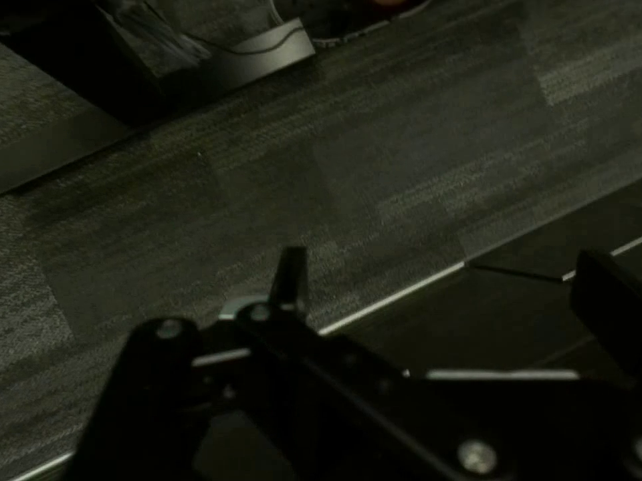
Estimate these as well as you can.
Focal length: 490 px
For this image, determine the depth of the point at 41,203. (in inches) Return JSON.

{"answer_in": 39.4}

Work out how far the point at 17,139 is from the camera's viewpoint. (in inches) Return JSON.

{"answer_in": 39.1}

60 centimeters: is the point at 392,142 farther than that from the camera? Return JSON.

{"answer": true}

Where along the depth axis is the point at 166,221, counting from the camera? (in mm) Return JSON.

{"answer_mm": 1018}

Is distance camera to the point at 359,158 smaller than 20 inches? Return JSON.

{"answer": false}

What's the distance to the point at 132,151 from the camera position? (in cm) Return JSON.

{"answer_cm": 100.7}

